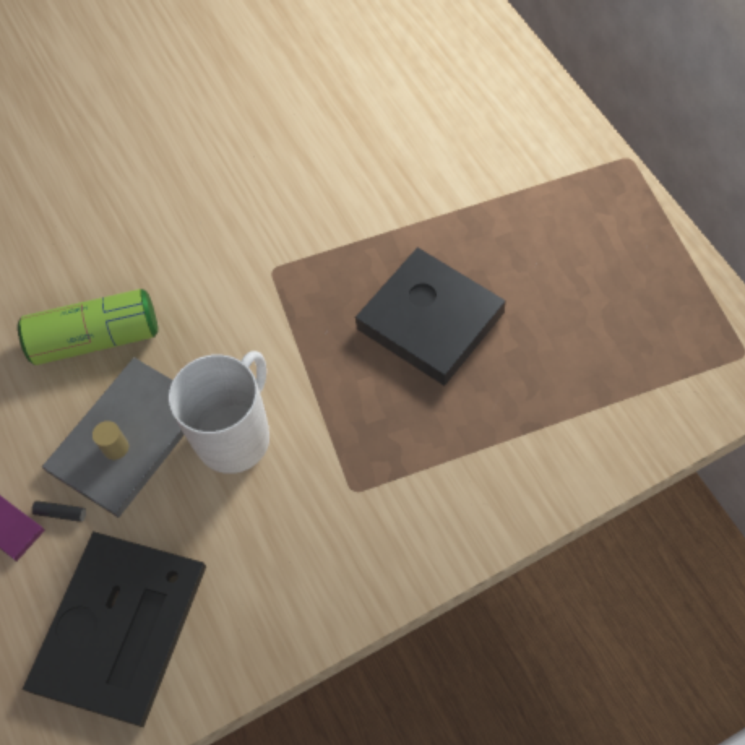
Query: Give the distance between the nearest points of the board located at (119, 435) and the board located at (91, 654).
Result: About 2.2 centimeters
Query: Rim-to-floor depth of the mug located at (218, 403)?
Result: About 10.0 centimeters
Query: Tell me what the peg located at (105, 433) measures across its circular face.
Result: About 2.6 centimeters
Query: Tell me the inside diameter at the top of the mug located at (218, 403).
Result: About 7.9 centimeters
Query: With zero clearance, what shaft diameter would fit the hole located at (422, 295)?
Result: About 3.0 centimeters
